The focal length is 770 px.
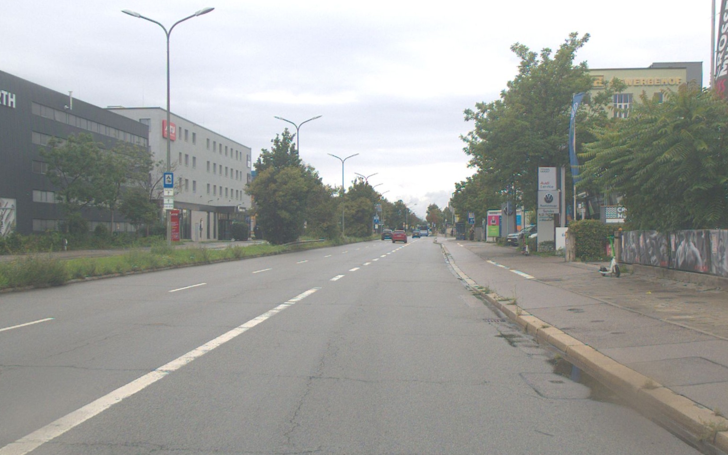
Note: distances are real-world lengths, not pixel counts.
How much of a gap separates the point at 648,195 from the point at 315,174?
37.3 metres

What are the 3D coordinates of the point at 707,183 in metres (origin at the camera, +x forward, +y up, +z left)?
(17.25, 0.95, -7.82)

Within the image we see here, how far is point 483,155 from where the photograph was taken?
43668mm

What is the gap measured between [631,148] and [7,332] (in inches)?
623

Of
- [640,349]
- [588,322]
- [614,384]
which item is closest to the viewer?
[614,384]

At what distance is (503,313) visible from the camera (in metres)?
16.2

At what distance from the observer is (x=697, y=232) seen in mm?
18499

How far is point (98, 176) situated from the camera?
61.8 meters

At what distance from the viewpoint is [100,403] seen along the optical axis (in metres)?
7.29

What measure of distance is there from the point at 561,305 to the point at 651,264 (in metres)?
6.79

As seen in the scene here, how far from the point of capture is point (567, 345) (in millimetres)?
10886

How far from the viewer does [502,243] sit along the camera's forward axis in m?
68.8

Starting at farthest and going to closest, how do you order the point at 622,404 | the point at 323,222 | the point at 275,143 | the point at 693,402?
the point at 323,222 > the point at 275,143 > the point at 622,404 > the point at 693,402

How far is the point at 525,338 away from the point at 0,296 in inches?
471

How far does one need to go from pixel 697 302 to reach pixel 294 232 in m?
42.9

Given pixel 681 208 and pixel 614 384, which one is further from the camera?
pixel 681 208

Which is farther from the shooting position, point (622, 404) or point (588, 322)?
point (588, 322)

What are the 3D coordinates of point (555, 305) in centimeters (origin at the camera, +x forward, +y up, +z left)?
(1626, -159, -410)

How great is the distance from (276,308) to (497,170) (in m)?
30.5

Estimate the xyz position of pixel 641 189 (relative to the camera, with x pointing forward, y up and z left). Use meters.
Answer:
(20.92, 1.00, -7.65)

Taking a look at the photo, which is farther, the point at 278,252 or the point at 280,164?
the point at 280,164

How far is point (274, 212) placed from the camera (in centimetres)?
5286

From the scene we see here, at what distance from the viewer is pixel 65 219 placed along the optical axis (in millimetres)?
60804
